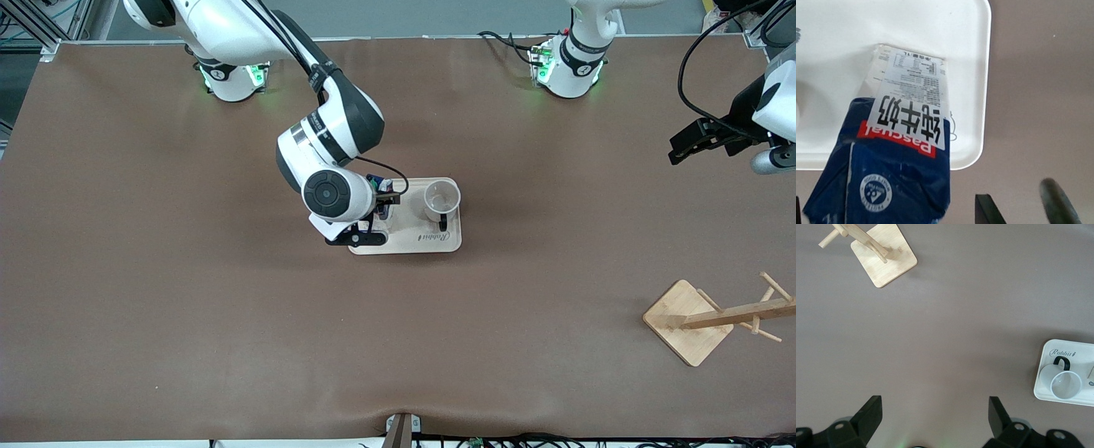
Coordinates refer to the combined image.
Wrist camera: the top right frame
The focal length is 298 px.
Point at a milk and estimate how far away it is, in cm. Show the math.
Position in the image: (891, 159)
Edges: (833, 149), (949, 199)
Apparent span = sqrt((949 - 833)^2 + (199 - 149)^2) = 126 px
Actual span: about 6.8 cm
Distance = focal length * actual span / apparent span = 298 * 6.8 / 126 = 16.1 cm
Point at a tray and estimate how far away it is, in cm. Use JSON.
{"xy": [967, 13], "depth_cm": 27.8}
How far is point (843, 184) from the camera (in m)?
0.147
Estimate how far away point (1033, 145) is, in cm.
35.3
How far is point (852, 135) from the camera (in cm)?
17.1
